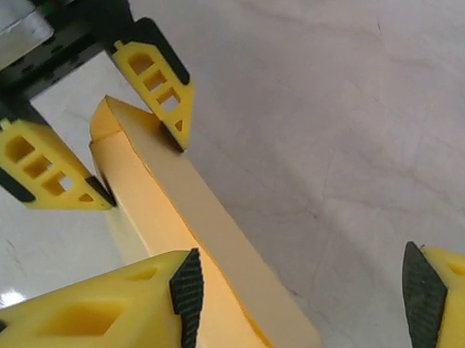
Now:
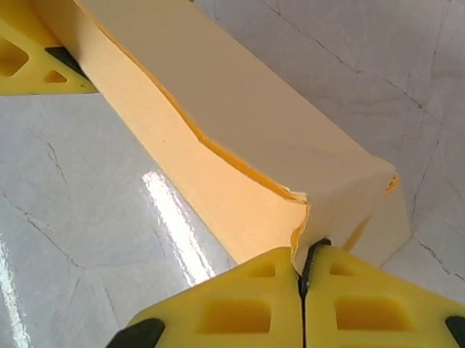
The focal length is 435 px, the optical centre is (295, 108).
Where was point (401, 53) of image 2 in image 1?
[303, 181]
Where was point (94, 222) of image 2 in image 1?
hidden
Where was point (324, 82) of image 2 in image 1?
[251, 198]
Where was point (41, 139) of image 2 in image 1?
[0, 237]
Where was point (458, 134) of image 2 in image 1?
[339, 236]
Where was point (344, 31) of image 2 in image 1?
[265, 164]
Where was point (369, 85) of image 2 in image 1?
[282, 202]
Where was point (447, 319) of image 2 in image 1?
on the gripper
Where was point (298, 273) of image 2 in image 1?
on the gripper
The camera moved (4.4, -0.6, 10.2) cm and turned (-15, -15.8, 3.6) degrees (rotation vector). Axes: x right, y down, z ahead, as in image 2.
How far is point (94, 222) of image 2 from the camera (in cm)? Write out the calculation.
In image 1: hidden, so can't triangulate
Depth by eye ≈ 24.1 cm
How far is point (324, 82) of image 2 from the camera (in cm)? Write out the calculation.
In image 1: (251, 198)
Lens distortion: small
With the camera's turn undone = (251, 198) rotated by (15, 15.8, -3.6) degrees = (374, 81)
Shift in x = 374 - 324 = 50 px
Pixels from centre = 374 - 295 = 79 px
Depth = (focal length × move right - pixels from centre × move ahead) / shift = (435 × 4.4 - 79 × 10.2) / 50 = (1914 - 805.8) / 50 = 1108.2 / 50 = 22.2 cm
